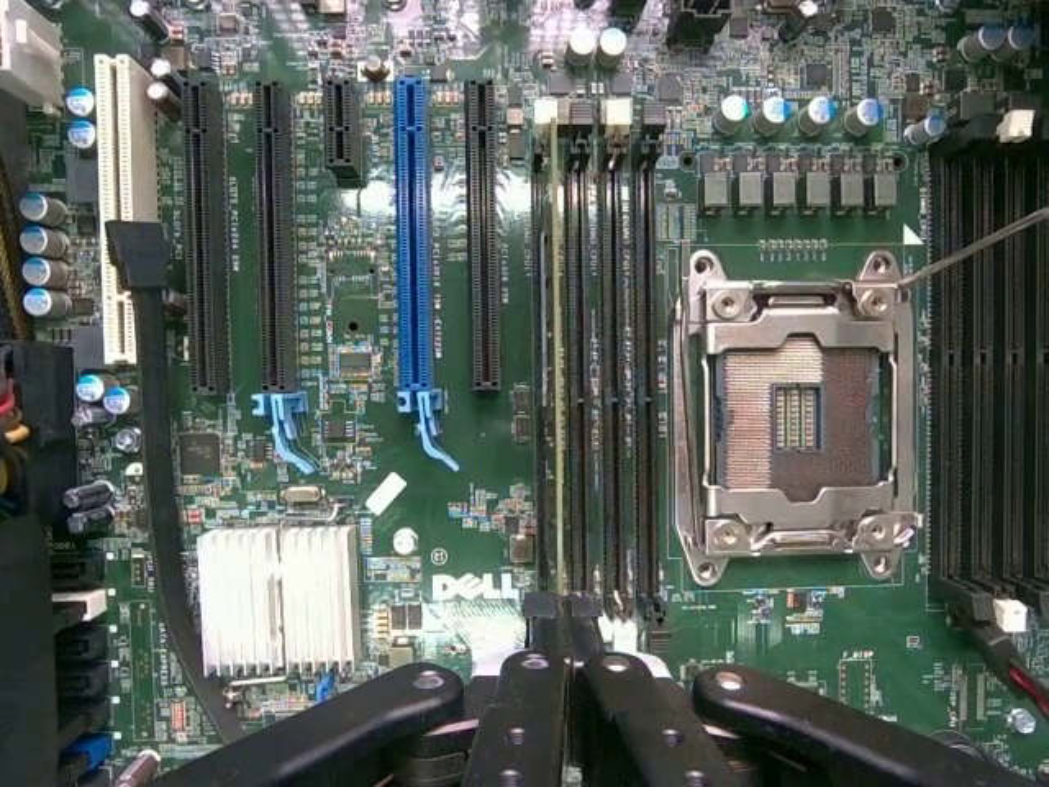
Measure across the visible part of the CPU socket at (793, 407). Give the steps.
Real span ~ 8.3 cm
Edge pixels: (790, 283), (798, 554)
Span in the image = sqrt((798 - 790)**2 + (554 - 283)**2) = 271 px
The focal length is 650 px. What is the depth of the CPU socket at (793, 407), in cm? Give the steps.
Depth = focal length * real span / span in the image = 650 * 8.3 / 271 = 19.9 cm
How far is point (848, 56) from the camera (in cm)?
20.0
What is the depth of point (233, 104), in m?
0.19
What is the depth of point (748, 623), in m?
0.20
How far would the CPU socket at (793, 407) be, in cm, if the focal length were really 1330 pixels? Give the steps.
Depth = focal length * real span / span in the image = 1330 * 8.3 / 271 = 40.7 cm
